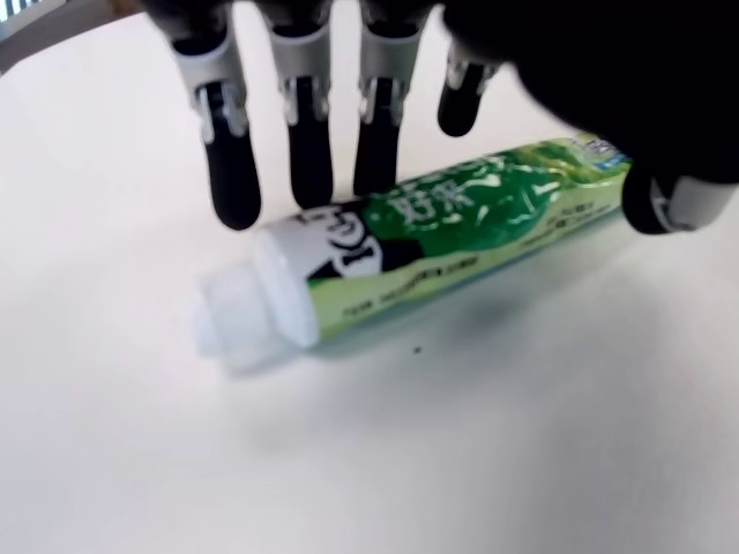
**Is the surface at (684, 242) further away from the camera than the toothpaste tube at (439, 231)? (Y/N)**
Y.

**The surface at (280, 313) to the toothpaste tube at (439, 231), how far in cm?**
Roughly 4.1 cm.

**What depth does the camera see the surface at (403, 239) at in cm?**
Roughly 10.9 cm.

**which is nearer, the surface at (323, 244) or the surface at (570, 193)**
The surface at (323, 244).

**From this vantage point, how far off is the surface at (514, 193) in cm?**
Roughly 12.3 cm.

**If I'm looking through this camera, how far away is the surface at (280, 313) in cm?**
Roughly 10.3 cm.

